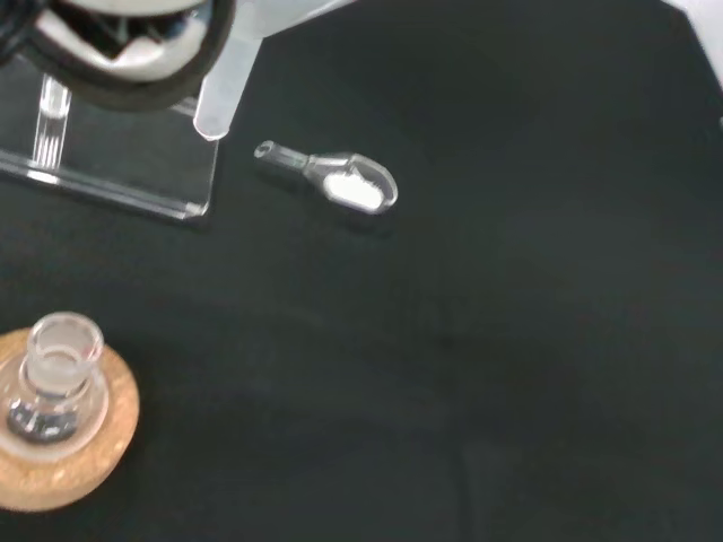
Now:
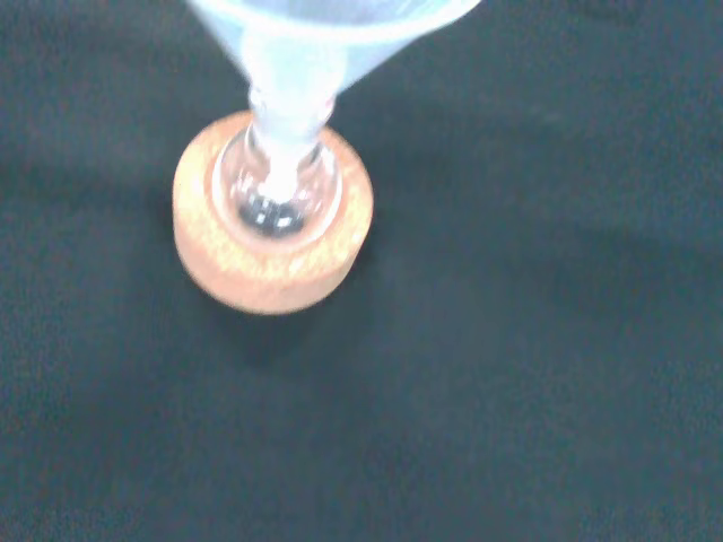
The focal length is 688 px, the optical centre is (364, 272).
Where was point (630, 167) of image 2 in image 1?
[374, 364]
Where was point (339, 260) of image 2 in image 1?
[101, 468]
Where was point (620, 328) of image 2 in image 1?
[352, 510]
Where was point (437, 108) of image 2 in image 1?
[215, 309]
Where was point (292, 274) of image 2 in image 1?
[53, 484]
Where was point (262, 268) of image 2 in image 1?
[25, 479]
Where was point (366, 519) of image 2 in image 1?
out of view
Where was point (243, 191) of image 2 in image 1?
[12, 407]
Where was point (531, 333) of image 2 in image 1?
[275, 519]
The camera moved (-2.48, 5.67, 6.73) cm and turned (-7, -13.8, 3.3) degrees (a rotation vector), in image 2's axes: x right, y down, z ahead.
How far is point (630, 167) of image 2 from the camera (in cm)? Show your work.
In image 1: (374, 364)
Lens distortion: small
With the camera's turn undone = (374, 364) rotated by (7, 13.8, -3.3) degrees = (546, 275)
Parallax in y = 275 − 167 = 108 px
Pixels from centre = 275 − 272 = 3 px
Depth = (focal length × move down − pixels from centre × move ahead) ÷ parallax = (688 × 5.67 − 3 × 6.73) ÷ 108 = (3900.96 − 20.19) ÷ 108 = 3880.77 ÷ 108 = 35.9 cm
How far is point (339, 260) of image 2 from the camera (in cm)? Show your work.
In image 1: (101, 468)
Lens distortion: small
With the camera's turn undone = (101, 468) rotated by (7, 13.8, -3.3) degrees = (291, 380)
Parallax in y = 380 − 260 = 120 px
Pixels from centre = 380 − 272 = 108 px
Depth = (focal length × move down − pixels from centre × move ahead) ÷ parallax = (688 × 5.67 − 108 × 6.73) ÷ 120 = (3900.96 − 726.84) ÷ 120 = 3174.12 ÷ 120 = 26.5 cm
